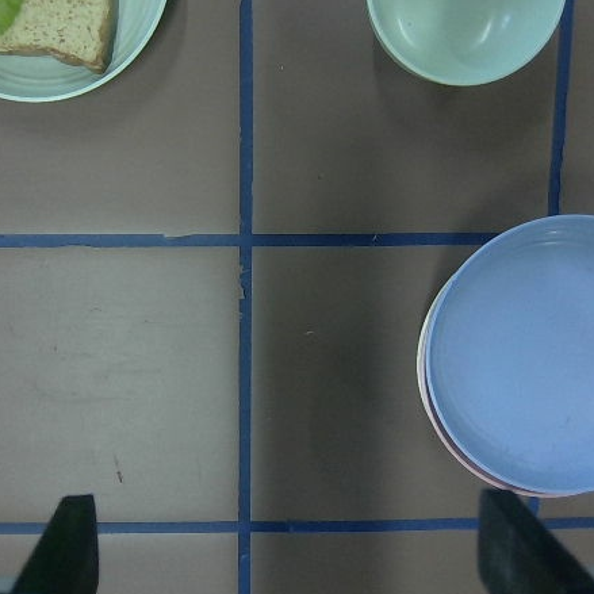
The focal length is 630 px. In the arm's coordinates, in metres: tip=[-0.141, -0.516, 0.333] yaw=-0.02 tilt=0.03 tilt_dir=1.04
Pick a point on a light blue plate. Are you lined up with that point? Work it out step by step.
Light blue plate: at (545, 343)
Spot straight below the gripper: (247, 317)
Error right in the picture: about 0.237 m
Error up in the picture: about -0.025 m
Picture right, in the arm's axes = (cos(yaw), sin(yaw)) = (cos(-0.02), sin(-0.02)) = (1.000, -0.020)
Picture up, in the arm's axes = (-sin(yaw), cos(yaw)) = (0.020, 1.000)
Move = error right * picture right + error up * picture up = 0.237 * (1.000, -0.020) + (-0.025) * (0.020, 1.000) = (0.236, -0.030) m
Target = tip + move = (-0.141, -0.516) + (0.236, -0.030) = (0.095, -0.546) m
Distance to move = sqrt(0.236^2 + (-0.030)^2) = 0.238 m
Lined up (within 0.02 m)? 0.238 >= 0.02, so no
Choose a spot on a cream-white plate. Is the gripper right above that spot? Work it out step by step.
Cream-white plate: at (29, 79)
Spot straight below the gripper: (247, 317)
Error right in the picture: about -0.159 m
Error up in the picture: about 0.185 m
Picture right, in the arm's axes = (cos(yaw), sin(yaw)) = (cos(-0.02), sin(-0.02)) = (1.000, -0.020)
Picture up, in the arm's axes = (-sin(yaw), cos(yaw)) = (0.020, 1.000)
Move = error right * picture right + error up * picture up = -0.159 * (1.000, -0.020) + 0.185 * (0.020, 1.000) = (-0.155, 0.188) m
Target = tip + move = (-0.141, -0.516) + (-0.155, 0.188) = (-0.296, -0.328) m
Distance to move = sqrt((-0.155)^2 + 0.188^2) = 0.244 m
Lined up (within 0.02 m)? 0.244 >= 0.02, so no
